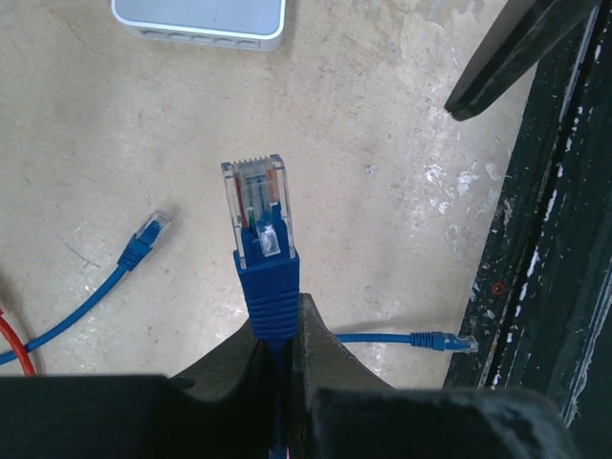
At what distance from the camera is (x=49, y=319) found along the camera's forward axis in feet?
0.91

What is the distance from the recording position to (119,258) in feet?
0.91

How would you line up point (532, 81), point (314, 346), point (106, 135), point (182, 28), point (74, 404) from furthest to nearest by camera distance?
point (532, 81), point (106, 135), point (182, 28), point (314, 346), point (74, 404)

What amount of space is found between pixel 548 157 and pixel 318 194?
172 mm

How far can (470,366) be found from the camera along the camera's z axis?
0.30 m

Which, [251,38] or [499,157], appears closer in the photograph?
[251,38]

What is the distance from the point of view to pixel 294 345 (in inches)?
3.93

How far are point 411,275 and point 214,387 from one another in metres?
0.24

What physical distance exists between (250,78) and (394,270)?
0.542 ft

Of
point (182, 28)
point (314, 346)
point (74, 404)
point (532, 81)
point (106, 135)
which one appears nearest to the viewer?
point (74, 404)

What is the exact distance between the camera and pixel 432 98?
0.29 metres

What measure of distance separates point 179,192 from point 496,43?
23.6 cm

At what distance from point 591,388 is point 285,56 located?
0.33 m

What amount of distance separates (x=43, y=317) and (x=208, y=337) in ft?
0.36

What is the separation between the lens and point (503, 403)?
0.03 m

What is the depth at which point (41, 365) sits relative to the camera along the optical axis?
0.913ft

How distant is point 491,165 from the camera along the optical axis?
29.4 cm

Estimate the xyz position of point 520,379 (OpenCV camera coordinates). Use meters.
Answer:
(0.161, 0.112, 0.302)

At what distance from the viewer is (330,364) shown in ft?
0.29

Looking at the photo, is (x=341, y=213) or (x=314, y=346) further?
(x=341, y=213)

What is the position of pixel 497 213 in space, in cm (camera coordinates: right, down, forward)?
(14.0, -1.1, 29.8)

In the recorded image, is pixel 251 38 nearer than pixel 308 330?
No

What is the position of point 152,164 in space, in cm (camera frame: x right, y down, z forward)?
(-10.2, -4.3, 27.5)
